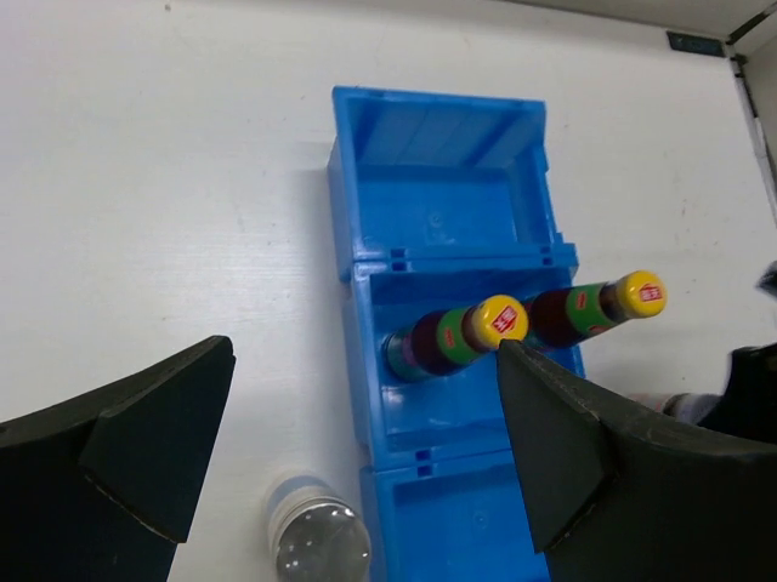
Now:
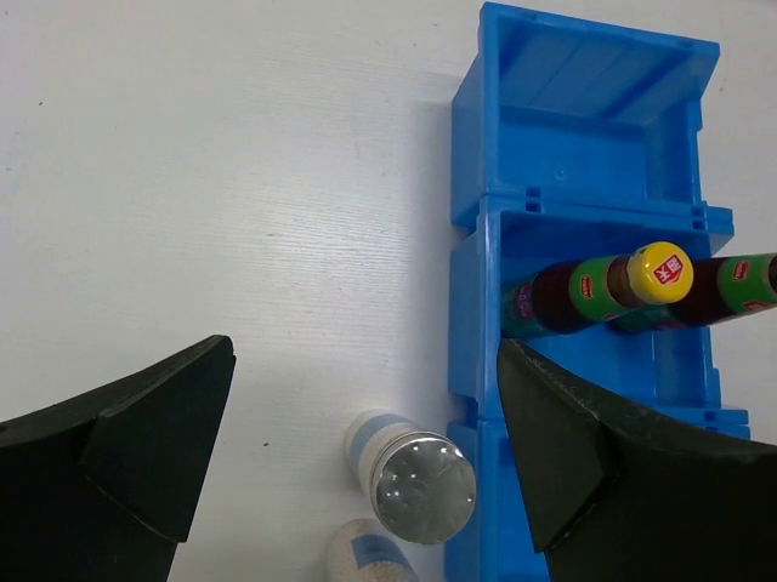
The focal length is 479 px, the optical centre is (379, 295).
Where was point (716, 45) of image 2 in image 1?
[542, 103]
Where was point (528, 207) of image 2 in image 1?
[395, 268]
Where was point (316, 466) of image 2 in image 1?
[237, 537]
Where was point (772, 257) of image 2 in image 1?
[601, 287]
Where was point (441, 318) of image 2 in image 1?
[341, 372]
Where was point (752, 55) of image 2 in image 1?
[585, 96]
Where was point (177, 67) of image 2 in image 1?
[49, 166]
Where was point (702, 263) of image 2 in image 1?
[555, 295]
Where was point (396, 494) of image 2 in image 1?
[295, 563]
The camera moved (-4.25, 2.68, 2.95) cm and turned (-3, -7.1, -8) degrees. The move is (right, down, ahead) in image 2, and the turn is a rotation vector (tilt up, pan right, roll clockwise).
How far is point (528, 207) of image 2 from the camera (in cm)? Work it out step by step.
Same point in image 1: (395, 268)
Lens distortion: small
With the camera's turn undone = (395, 268) rotated by (3, 7.1, 8) degrees = (460, 249)
Shift in x = 460 - 528 = -68 px
Pixels from centre = 460 - 379 = 81 px
Depth = (focal length * move right - pixels from centre * move ahead) / shift = (479 * (-4.25) - 81 * 2.95) / (-68) = (-2035.75 - 238.95) / (-68) = -2274.7 / (-68) = 33.5 cm
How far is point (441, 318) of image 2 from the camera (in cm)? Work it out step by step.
Same point in image 1: (341, 372)
Lens distortion: small
With the camera's turn undone = (341, 372) rotated by (3, 7.1, 8) degrees = (392, 344)
Shift in x = 392 - 441 = -49 px
Pixels from centre = 392 - 379 = 13 px
Depth = (focal length * move right - pixels from centre * move ahead) / shift = (479 * (-4.25) - 13 * 2.95) / (-49) = (-2035.75 - 38.35) / (-49) = -2074.1 / (-49) = 42.3 cm
